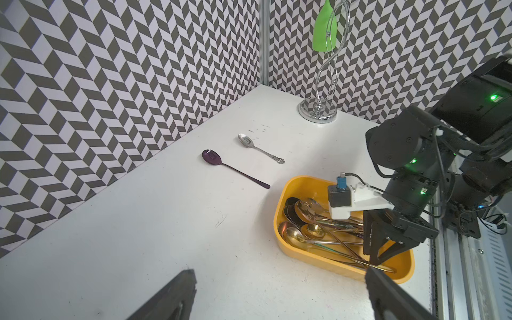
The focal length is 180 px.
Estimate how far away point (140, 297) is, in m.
0.303
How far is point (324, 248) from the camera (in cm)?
35.7
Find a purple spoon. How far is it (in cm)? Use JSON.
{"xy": [212, 158], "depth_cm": 50.1}
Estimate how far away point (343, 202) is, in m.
0.268
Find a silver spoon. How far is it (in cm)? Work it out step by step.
Position in the image: (244, 139)
Edges: (238, 136), (281, 163)
Size in pixels = √((281 − 238)² + (163 − 136)²) = 51 px
Physical size ≈ 16.0 cm
Distance from the camera = focal length × physical size / size in pixels = 180 × 16.0 / 51 = 56.5 cm
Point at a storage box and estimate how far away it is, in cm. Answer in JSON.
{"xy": [303, 187], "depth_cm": 43.5}
